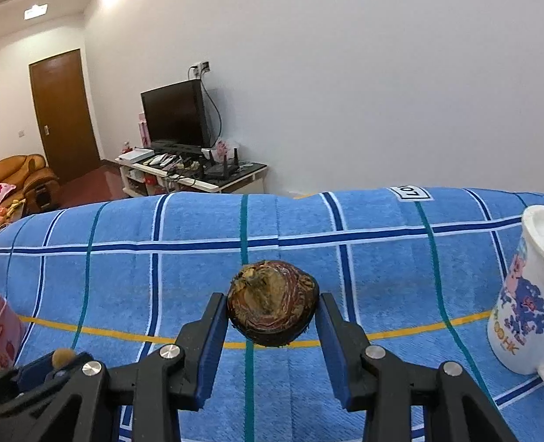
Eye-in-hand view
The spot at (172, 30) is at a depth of 153.3cm.
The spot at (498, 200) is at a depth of 21.3cm.
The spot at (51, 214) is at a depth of 25.8cm.
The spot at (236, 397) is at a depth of 14.0cm.
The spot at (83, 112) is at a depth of 321.9cm.
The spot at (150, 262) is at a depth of 21.4cm.
